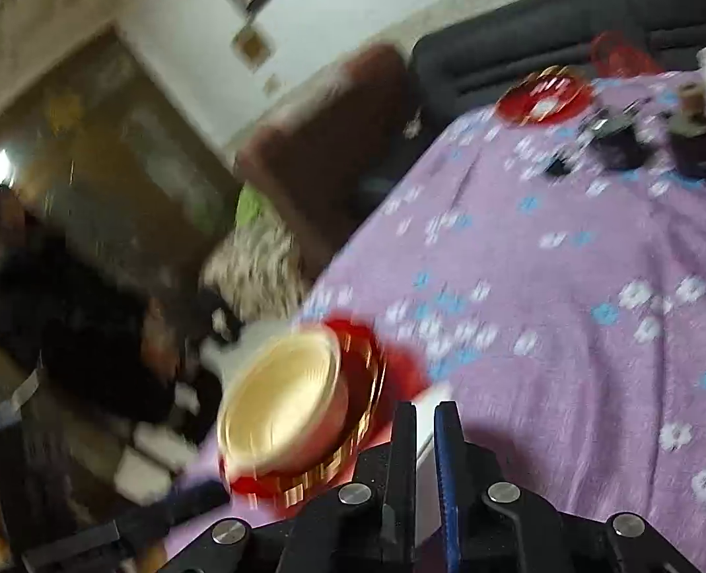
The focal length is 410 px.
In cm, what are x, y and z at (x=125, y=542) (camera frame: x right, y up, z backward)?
(-11.2, -11.5, -13.9)

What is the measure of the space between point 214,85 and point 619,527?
3.286 m

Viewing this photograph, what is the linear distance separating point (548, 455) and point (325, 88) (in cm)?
159.8

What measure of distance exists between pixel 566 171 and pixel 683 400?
0.318m

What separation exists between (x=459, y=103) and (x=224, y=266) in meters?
1.675

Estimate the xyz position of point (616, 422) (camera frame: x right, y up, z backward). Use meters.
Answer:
(0.163, -0.085, -0.204)

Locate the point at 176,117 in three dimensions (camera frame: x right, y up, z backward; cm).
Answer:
(-156.0, 144.0, -303.5)

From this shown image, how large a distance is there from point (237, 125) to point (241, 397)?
3036mm

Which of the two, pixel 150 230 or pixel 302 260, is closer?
pixel 302 260

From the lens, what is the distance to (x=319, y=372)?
385mm

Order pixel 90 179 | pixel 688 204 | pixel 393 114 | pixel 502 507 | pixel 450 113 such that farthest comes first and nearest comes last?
pixel 90 179 > pixel 393 114 > pixel 450 113 > pixel 688 204 > pixel 502 507

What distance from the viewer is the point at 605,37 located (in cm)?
68.7

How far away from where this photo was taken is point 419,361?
0.360 metres

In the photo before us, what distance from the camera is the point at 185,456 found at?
199.6 centimetres

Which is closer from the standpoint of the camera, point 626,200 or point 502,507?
point 502,507

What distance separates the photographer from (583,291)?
0.955 feet

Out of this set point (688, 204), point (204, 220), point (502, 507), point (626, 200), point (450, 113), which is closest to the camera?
point (502, 507)

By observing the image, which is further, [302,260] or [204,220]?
[204,220]

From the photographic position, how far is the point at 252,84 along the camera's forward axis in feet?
8.272

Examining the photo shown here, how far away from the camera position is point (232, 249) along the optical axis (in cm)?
258.2

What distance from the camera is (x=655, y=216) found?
0.944 ft

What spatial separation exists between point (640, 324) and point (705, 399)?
0.079 metres

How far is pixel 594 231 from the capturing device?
32.8 cm
